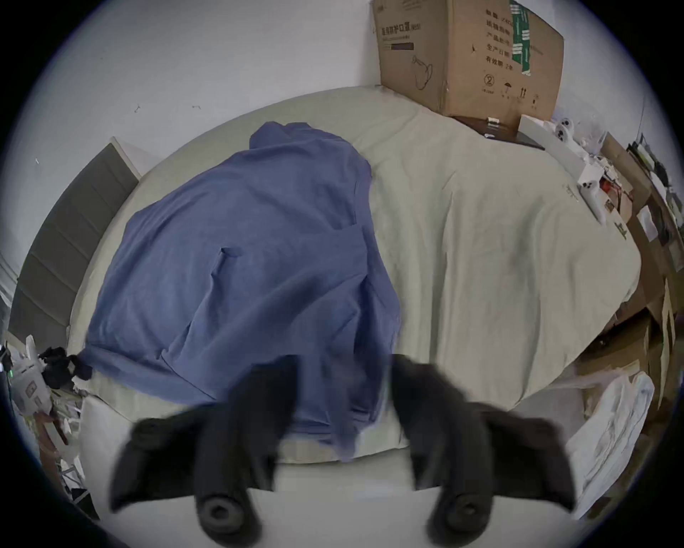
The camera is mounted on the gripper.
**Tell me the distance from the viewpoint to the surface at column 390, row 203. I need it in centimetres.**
22.6

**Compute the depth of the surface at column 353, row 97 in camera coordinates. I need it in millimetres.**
544

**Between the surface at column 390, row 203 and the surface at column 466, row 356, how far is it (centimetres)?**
18.0

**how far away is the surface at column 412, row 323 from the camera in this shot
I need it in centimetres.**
15.6

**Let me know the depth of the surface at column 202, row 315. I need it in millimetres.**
211

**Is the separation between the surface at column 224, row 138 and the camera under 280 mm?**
No

